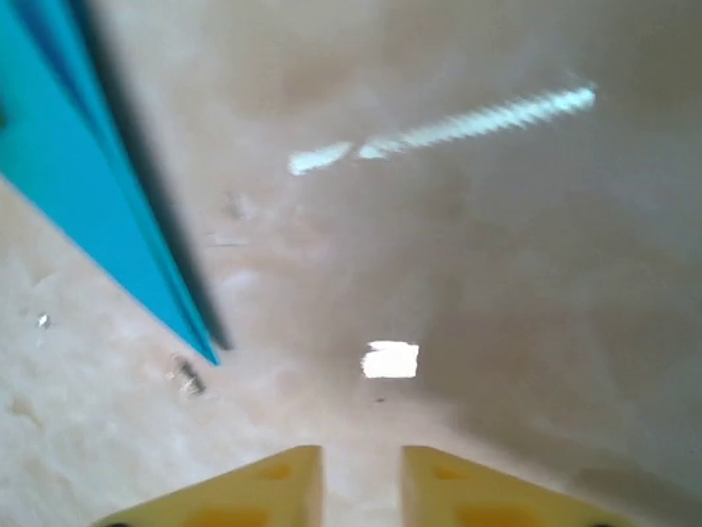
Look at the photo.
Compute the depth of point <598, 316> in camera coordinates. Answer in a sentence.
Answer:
Seen from the camera, point <598, 316> lies at a depth of 78 mm.
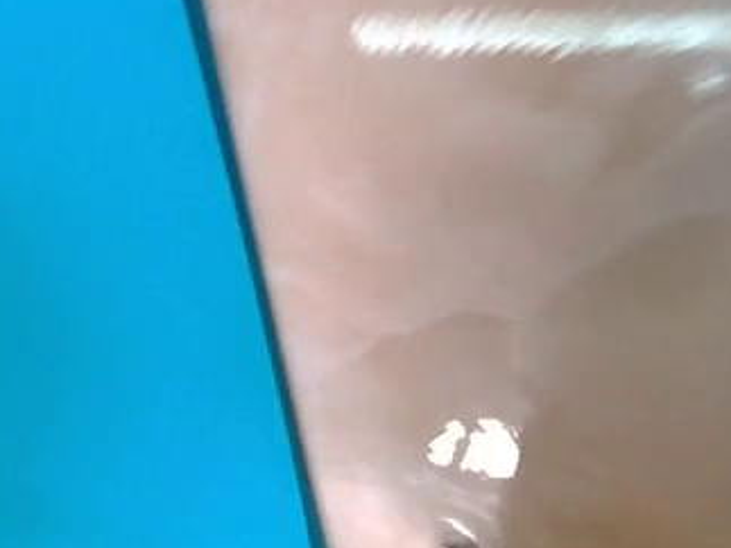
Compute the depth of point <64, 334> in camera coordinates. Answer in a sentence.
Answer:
Seen from the camera, point <64, 334> lies at a depth of 133 mm.
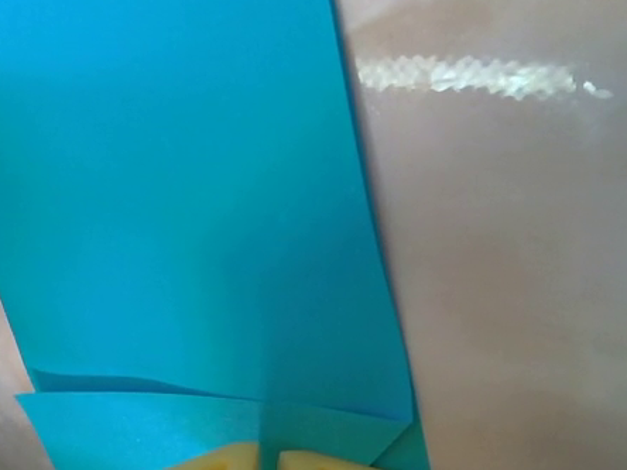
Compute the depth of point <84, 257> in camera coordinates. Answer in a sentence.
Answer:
Seen from the camera, point <84, 257> lies at a depth of 101 mm.
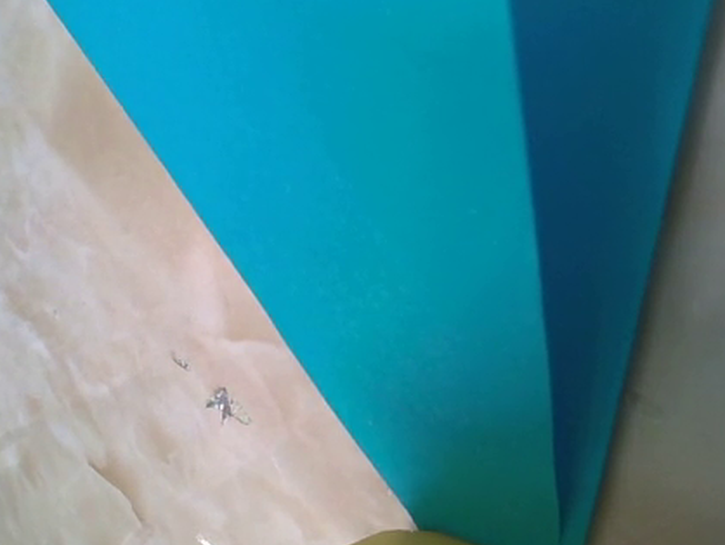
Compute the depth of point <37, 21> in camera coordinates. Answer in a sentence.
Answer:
Seen from the camera, point <37, 21> lies at a depth of 129 mm.
